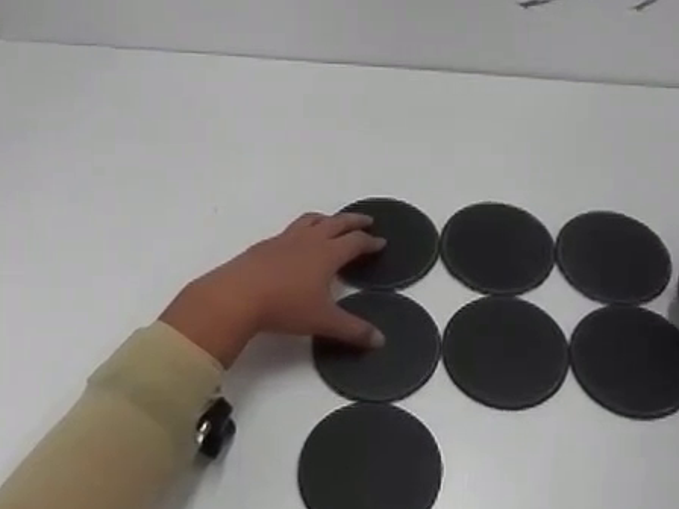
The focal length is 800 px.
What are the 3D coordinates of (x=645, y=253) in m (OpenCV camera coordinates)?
(0.295, -0.001, 0.754)

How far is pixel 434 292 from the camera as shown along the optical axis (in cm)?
72.7

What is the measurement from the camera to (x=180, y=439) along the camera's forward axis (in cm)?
56.3

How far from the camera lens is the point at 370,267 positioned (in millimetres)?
749

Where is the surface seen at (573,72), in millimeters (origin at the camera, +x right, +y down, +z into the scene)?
(275, -214, 920)

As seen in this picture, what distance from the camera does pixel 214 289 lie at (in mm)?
615

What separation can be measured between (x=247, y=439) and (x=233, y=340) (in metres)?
0.101

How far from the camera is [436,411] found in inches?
25.92

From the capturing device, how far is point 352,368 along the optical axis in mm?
679

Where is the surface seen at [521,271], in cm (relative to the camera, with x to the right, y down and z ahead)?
(17.0, 1.6, 74.2)

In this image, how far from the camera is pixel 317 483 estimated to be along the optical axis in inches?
24.56

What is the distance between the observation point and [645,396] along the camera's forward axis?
2.161ft

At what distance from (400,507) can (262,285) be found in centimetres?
19.6

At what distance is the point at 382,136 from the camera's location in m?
1.285
